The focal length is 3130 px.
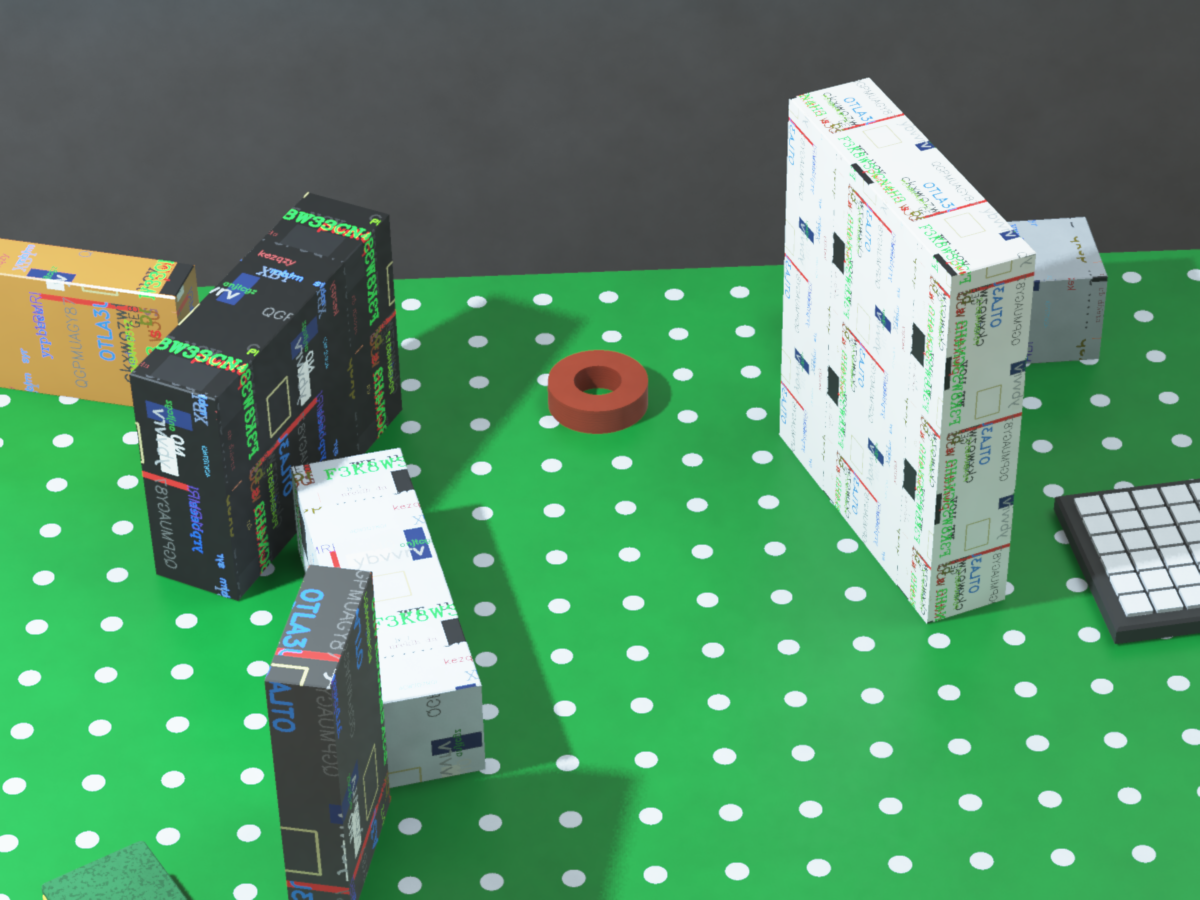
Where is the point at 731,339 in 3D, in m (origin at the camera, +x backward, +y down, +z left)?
(-2.144, -0.076, -0.090)

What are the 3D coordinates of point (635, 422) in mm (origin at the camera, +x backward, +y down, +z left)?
(-2073, -18, -24)

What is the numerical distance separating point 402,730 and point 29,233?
810 mm

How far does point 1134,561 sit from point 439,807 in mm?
464

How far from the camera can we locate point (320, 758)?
1.65 m

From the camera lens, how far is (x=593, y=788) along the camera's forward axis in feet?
5.93

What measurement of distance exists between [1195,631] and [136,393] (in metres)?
0.66

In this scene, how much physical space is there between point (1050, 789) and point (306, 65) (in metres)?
0.88

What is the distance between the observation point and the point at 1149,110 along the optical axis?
242.1 cm

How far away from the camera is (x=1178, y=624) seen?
6.217 feet

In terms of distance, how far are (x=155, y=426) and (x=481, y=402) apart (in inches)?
11.27

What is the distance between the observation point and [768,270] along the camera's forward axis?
2.21m

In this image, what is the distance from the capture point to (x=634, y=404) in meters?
2.06

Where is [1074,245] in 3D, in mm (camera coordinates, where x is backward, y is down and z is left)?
(-2105, -138, -319)

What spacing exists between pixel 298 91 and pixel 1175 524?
2.582 feet

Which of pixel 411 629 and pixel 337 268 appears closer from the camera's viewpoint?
pixel 411 629

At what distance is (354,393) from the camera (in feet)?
6.60

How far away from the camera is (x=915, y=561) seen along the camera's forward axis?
1905mm

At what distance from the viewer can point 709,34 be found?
236.1 centimetres

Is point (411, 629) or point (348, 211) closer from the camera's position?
point (411, 629)
